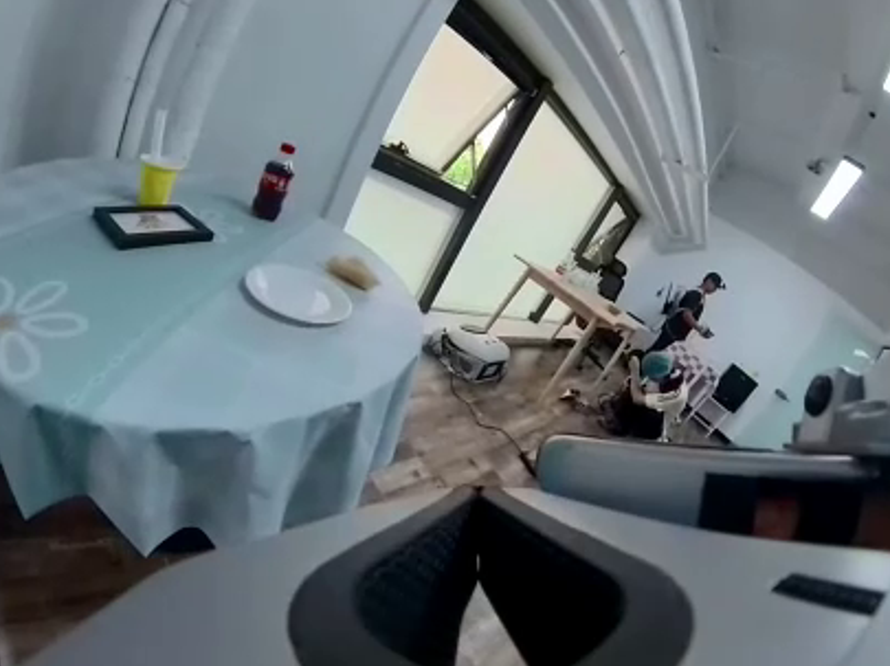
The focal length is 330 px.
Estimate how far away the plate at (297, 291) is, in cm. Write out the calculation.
True size ~ 15.1 cm
Opposite edges: (245, 282), (352, 309)
Size in pixels = sqrt((352 - 245)**2 + (309 - 282)**2) = 110 px
Depth = focal length * true size / size in pixels = 330 * 15.1 / 110 = 45.3 cm
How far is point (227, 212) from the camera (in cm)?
55.1
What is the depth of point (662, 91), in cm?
144.3
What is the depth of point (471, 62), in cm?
149.6
